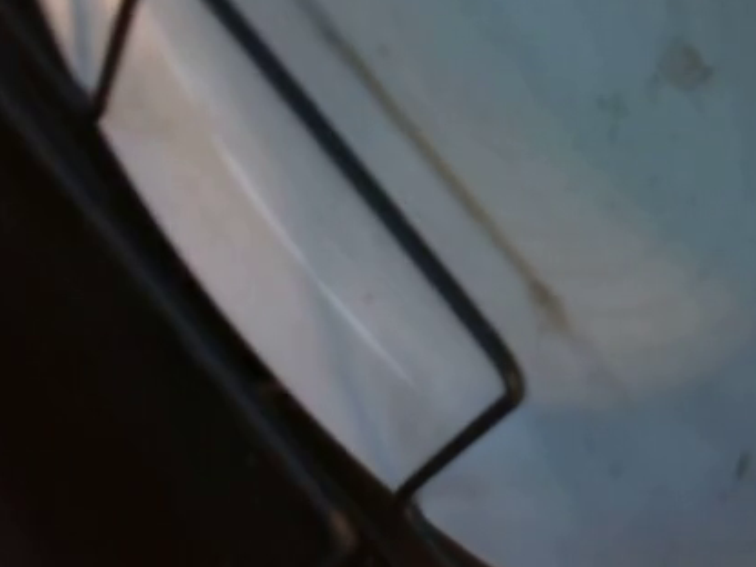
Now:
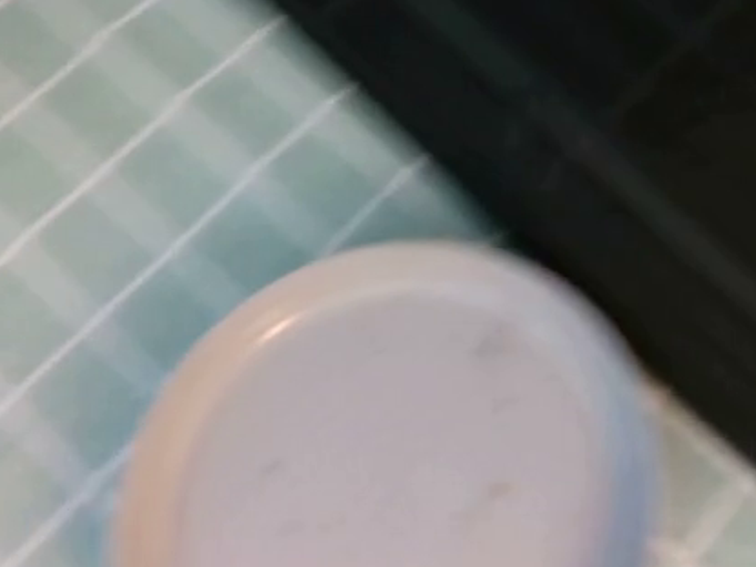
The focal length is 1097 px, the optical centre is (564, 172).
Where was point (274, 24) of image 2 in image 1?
out of view
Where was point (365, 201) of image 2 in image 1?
out of view
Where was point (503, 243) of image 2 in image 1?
out of view
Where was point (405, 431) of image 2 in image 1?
out of view
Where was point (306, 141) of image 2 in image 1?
out of view
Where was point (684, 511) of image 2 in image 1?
out of view
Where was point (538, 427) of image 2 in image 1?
out of view
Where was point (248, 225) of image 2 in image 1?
out of view
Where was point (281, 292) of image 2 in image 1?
out of view
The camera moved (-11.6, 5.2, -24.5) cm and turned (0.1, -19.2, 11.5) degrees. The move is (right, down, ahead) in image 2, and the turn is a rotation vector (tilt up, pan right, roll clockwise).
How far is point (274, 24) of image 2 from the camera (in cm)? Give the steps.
Match in image 1: out of view, so can't triangulate
Depth ~ 52.1 cm
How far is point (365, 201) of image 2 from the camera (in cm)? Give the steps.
Match in image 1: out of view, so can't triangulate
Depth ~ 48.9 cm
